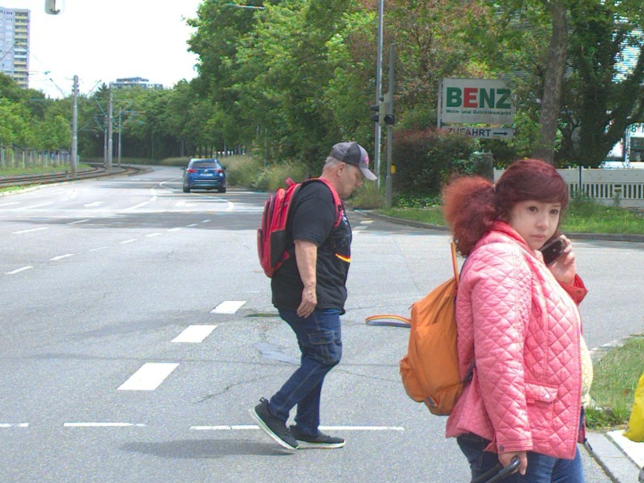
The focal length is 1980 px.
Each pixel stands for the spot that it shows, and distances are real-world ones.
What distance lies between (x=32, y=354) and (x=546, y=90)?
3987 cm

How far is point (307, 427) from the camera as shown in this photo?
33.7 ft

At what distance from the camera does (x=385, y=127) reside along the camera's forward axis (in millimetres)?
59117

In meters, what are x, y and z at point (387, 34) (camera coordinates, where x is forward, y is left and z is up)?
(61.50, -2.04, 6.39)

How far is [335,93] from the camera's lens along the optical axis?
6555cm

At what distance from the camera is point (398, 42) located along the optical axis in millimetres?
57506

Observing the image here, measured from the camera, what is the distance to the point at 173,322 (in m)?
17.4

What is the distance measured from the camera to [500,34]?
49615 millimetres

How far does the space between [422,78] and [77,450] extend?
48850mm

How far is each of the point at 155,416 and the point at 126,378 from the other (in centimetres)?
173

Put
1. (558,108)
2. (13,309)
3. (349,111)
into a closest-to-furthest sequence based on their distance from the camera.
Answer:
(13,309), (558,108), (349,111)

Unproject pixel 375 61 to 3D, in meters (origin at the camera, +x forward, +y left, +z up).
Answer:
(59.73, -1.60, 5.41)

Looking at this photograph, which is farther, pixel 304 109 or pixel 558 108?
pixel 304 109

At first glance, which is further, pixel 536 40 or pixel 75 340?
pixel 536 40

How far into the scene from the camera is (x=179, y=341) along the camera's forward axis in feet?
52.3

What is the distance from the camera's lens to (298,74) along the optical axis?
70.8 meters

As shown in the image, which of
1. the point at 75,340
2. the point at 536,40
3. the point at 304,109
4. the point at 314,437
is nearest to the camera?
the point at 314,437

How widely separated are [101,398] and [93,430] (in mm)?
1316

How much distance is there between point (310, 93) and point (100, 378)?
2404 inches

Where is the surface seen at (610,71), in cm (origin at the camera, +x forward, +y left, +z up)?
(5269, -770, 450)

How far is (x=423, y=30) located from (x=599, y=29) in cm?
707

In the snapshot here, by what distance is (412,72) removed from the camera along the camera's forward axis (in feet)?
168

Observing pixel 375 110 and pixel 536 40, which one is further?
pixel 375 110
